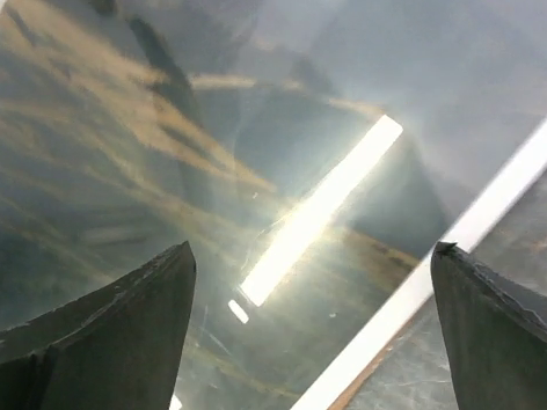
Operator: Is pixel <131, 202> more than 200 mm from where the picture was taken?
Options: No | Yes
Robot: Yes
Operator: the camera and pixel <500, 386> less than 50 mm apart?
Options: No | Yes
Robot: No
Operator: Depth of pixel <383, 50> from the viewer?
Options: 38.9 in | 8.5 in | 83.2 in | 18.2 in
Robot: 8.5 in
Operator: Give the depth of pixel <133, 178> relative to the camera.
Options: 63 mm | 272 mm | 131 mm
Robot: 272 mm
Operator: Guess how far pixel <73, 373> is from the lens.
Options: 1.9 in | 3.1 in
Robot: 3.1 in
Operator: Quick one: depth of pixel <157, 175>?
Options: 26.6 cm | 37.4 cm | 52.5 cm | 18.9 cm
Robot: 26.6 cm
